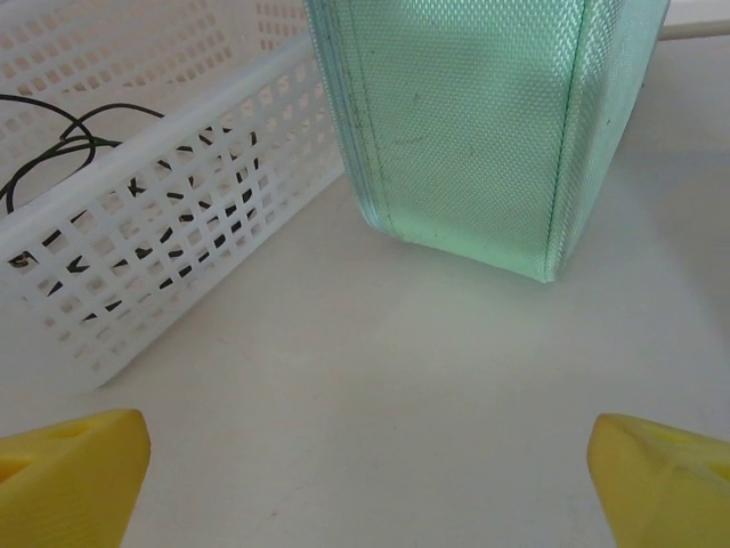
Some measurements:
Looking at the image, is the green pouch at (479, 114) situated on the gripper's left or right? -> right
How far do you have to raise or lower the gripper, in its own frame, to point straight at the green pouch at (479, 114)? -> up 5.4 cm
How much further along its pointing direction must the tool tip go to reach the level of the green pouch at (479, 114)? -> 7.7 cm
